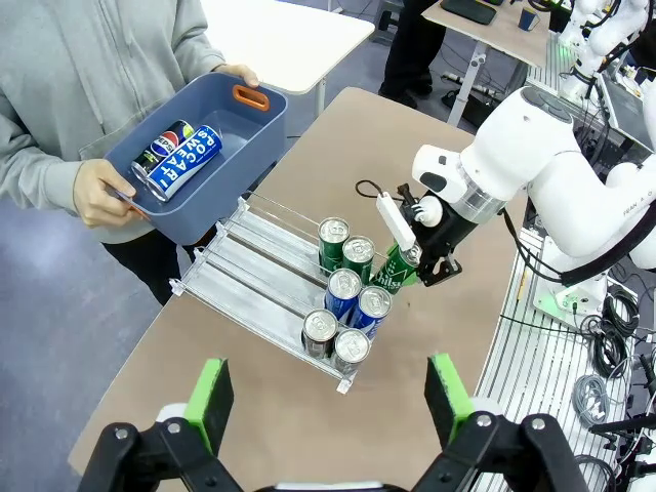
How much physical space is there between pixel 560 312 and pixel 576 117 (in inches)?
44.93

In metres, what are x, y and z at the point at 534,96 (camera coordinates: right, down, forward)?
(0.229, -0.170, 0.344)

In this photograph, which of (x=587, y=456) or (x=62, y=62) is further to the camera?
(x=587, y=456)

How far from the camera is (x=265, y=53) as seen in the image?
1.122 m

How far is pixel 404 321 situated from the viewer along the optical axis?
685mm

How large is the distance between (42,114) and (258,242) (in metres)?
0.480

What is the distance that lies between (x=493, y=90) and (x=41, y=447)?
3.704m

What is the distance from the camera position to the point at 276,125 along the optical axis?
529mm

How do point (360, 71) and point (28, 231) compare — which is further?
point (360, 71)

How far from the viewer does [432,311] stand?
0.699 metres

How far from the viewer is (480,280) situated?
0.740m

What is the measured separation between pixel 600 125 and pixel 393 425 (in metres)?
1.703

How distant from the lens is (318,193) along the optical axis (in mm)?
820

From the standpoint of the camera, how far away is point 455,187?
1.375ft

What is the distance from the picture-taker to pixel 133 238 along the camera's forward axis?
0.764 metres

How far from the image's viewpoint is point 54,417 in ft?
4.017

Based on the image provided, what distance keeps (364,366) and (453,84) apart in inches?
104.82

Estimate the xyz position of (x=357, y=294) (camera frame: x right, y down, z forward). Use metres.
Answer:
(0.042, 0.069, 0.550)

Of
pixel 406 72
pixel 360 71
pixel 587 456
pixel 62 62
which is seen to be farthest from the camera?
pixel 360 71

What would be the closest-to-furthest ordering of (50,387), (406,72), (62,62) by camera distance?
(62,62), (50,387), (406,72)

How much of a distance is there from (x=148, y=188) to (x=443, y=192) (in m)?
0.431

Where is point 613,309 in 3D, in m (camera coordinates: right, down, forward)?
(0.818, 0.173, 0.830)
